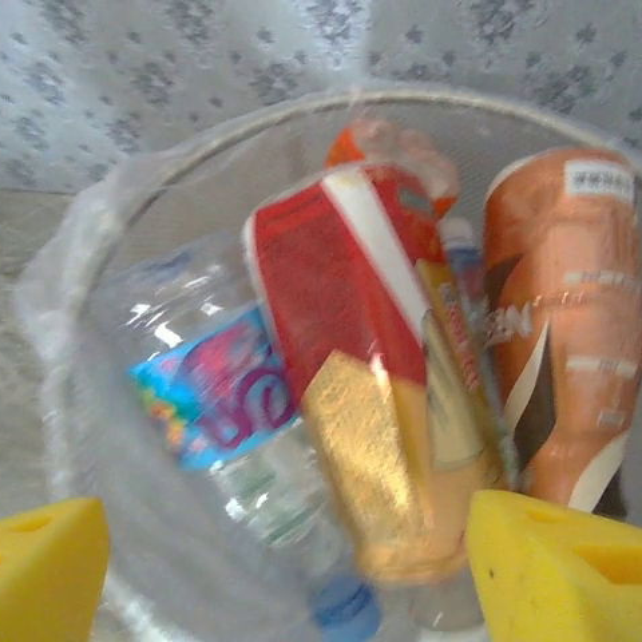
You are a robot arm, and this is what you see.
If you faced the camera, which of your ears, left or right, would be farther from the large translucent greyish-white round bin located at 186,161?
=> left
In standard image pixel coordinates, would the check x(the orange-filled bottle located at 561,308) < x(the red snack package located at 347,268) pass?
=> no
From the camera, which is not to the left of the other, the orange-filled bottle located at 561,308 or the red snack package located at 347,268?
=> the orange-filled bottle
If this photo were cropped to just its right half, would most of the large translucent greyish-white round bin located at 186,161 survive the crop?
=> no
